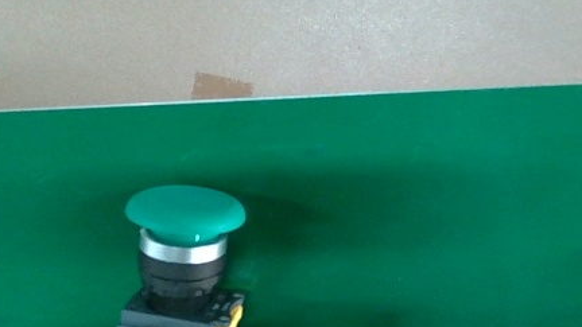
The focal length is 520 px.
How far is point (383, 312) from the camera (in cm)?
19.5
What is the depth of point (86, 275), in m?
0.198
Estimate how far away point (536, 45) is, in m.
0.248
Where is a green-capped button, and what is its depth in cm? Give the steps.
Position in the image: (183, 215)
Endpoints: (127, 215), (244, 215)
Size in the image = 244 - 127 = 117 px
True size ~ 3.9 cm
Distance from the camera = focal length * true size / size in the image = 520 * 3.9 / 117 = 17.3 cm
